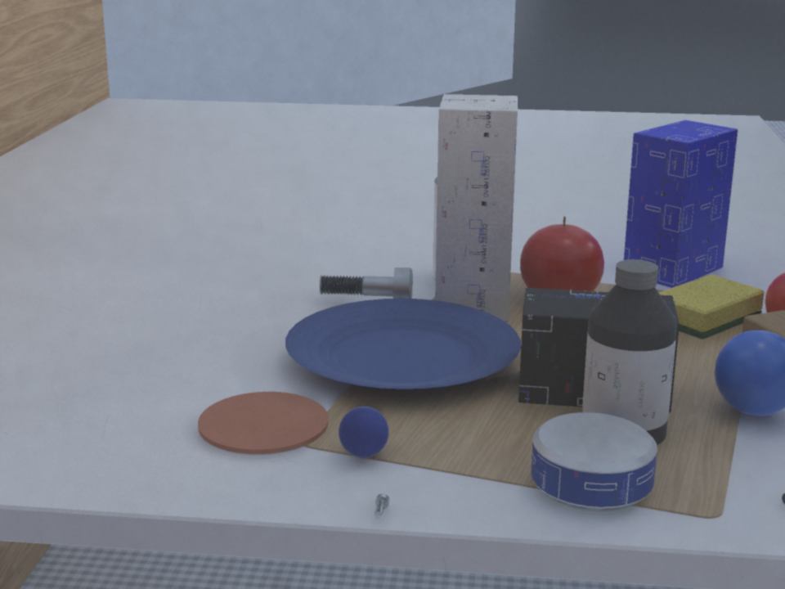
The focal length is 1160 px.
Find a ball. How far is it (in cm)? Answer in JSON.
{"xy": [363, 432], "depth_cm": 82.5}
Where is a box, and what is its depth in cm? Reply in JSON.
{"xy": [476, 200], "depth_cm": 106.1}
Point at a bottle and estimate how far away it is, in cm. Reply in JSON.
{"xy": [631, 351], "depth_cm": 83.2}
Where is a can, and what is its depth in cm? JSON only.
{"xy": [594, 460], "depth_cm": 76.9}
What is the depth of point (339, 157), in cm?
172.2
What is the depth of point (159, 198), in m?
1.51
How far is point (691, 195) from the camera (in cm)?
117.0
